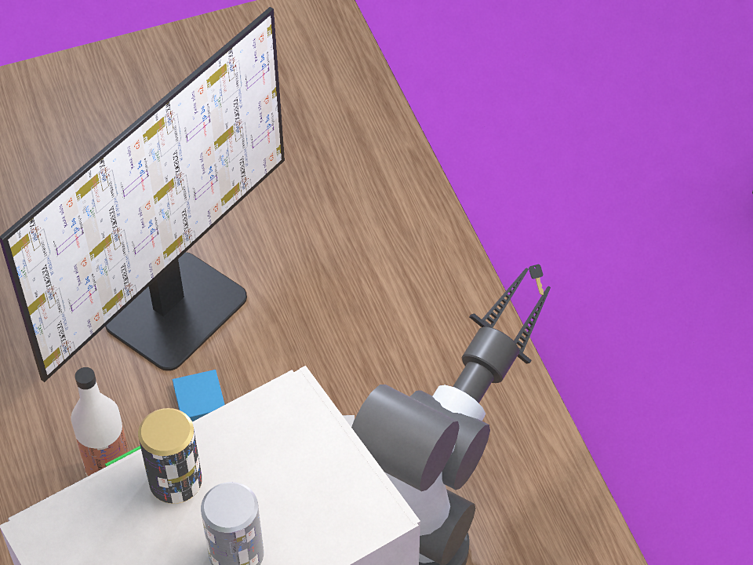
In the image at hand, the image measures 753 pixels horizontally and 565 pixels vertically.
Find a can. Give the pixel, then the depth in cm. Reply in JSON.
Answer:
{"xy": [232, 525], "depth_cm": 190.2}

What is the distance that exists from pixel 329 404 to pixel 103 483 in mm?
302

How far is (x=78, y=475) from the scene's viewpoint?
2.787 metres

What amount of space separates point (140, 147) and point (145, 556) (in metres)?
0.806

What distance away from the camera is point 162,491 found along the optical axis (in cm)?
203.3

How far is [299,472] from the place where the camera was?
2.085 meters

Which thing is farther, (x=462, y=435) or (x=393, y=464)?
(x=462, y=435)

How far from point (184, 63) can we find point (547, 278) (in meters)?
1.202

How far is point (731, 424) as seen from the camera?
3.880 m

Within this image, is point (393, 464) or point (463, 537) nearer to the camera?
point (393, 464)

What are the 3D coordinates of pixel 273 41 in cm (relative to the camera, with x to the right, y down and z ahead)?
(-17.1, -39.9, 277.3)

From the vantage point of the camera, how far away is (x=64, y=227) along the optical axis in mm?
2549

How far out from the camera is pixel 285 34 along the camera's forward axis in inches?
134.02

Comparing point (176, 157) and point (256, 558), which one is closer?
point (256, 558)

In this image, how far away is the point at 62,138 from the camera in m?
3.237

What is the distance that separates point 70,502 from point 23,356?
36.05 inches

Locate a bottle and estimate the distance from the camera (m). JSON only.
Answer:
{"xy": [96, 424], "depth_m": 2.606}

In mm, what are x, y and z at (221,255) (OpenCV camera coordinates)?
(-284, -50, 3064)

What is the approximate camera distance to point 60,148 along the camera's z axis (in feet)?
10.570
